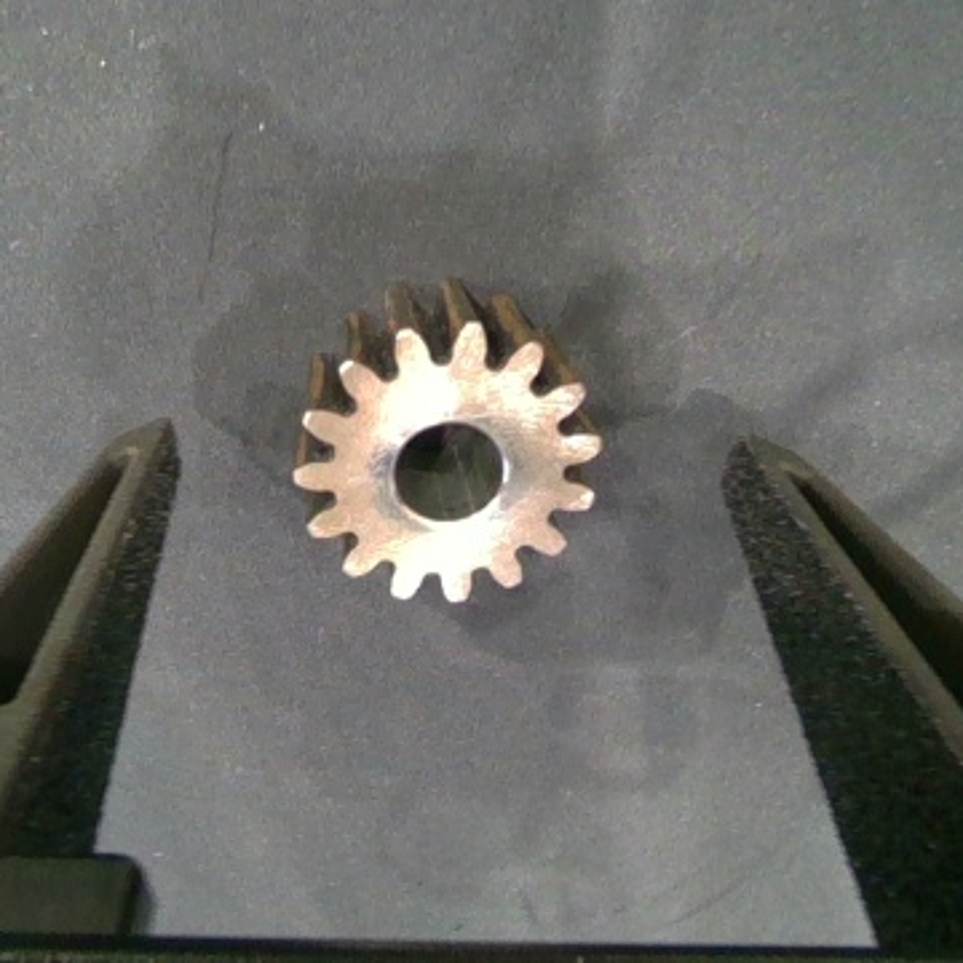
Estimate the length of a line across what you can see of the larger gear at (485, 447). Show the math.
Physical size ≈ 3.9 cm
Edge pixels: (302, 422), (586, 462)
Size in the image = √((586 − 302)² + (462 − 422)²) = 287 px
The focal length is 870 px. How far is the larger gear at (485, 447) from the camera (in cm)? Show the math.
Depth = focal length × physical size ÷ size in the image = 870 × 3.9 ÷ 287 = 11.8 cm
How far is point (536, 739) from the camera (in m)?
0.176
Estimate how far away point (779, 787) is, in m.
0.185
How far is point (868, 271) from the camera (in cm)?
13.8
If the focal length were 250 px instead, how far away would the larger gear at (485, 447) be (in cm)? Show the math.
Depth = focal length × physical size ÷ size in the image = 250 × 3.9 ÷ 287 = 3.4 cm
